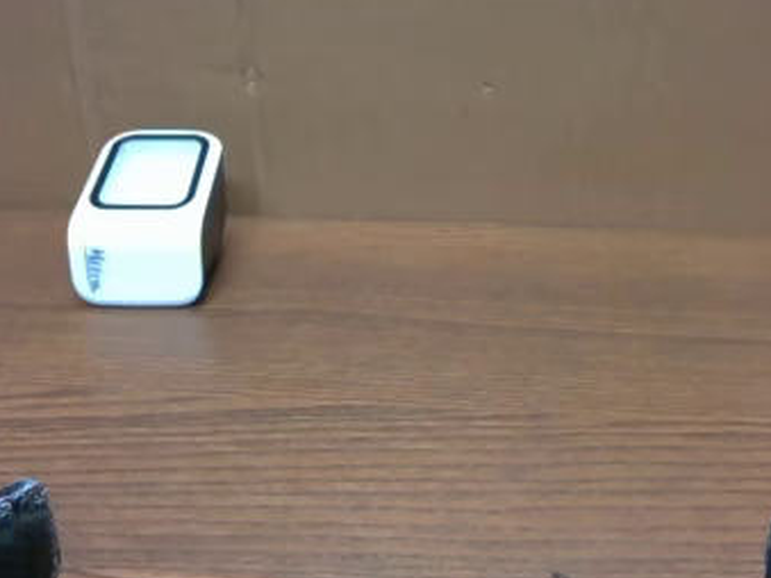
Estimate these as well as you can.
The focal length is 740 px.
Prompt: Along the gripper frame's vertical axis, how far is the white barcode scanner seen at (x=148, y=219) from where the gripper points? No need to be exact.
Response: Down: 11 centimeters

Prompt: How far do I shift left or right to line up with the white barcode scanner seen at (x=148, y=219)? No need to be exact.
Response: Left: 17 centimeters

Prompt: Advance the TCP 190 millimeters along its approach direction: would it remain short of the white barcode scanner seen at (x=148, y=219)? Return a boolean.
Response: True

